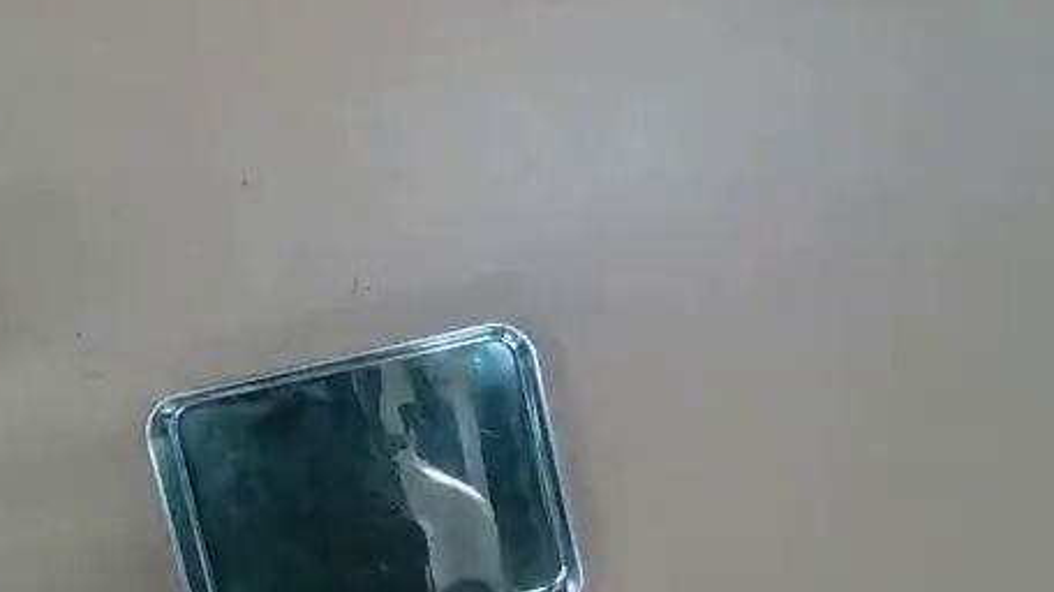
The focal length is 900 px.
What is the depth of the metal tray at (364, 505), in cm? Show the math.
True size ≈ 26.7 cm
Edge pixels: (174, 544), (558, 462)
Size in pixels = √((558 − 174)² + (544 − 462)²) = 393 px
Depth = focal length × true size ÷ size in pixels = 900 × 26.7 ÷ 393 = 61.1 cm
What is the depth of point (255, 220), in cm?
60.6
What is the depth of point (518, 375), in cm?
60.1
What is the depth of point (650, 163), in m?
0.60
